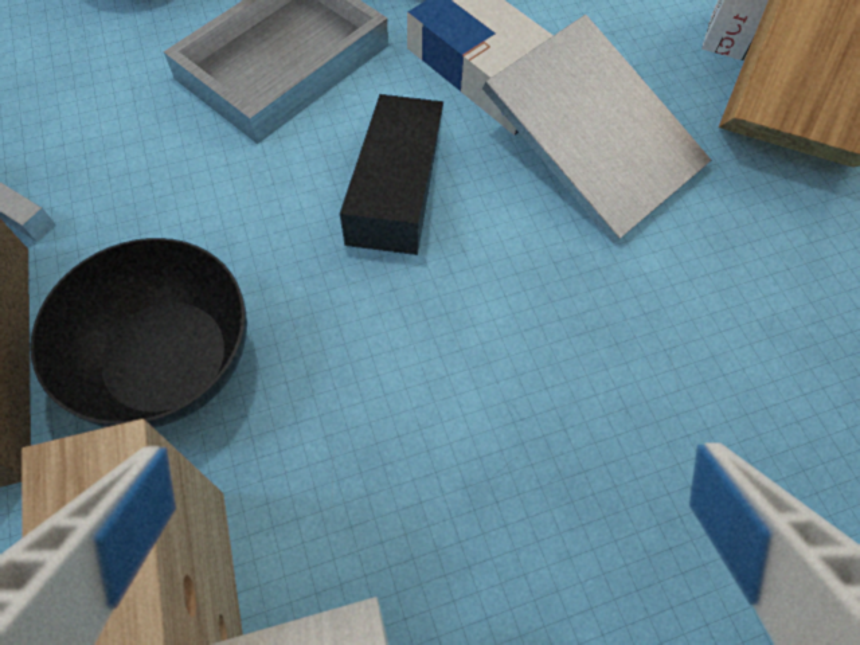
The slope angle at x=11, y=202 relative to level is 0°.
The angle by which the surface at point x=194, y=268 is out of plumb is 23°.
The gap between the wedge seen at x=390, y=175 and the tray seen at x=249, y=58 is 1 inch.
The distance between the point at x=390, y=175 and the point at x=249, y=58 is 6 inches.
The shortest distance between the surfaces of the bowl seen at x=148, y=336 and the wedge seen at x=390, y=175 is 3 inches.
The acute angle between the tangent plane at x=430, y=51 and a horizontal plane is 90°.
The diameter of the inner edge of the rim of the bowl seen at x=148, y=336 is 4 inches.
